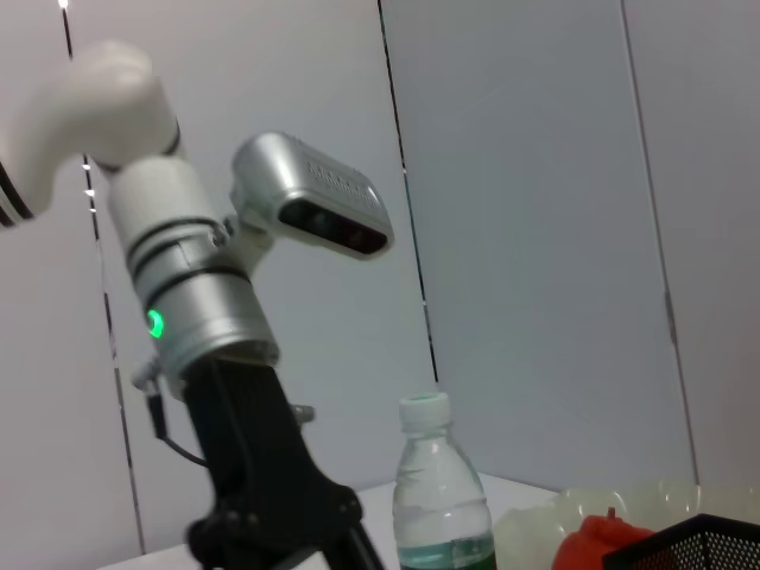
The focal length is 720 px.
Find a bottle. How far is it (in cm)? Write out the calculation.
Location: (442, 517)
Edge pixels: (396, 487), (479, 479)
Span in pixels = √((479 − 396)² + (487 − 479)²) = 83 px
Physical span ≈ 5.1 cm
Depth = focal length × physical span ÷ span in pixels = 720 × 5.1 ÷ 83 = 44.2 cm
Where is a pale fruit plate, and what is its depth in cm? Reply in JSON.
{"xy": [531, 533], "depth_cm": 57.1}
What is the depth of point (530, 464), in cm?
85.1
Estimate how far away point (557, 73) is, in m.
0.734
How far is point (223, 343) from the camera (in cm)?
36.7
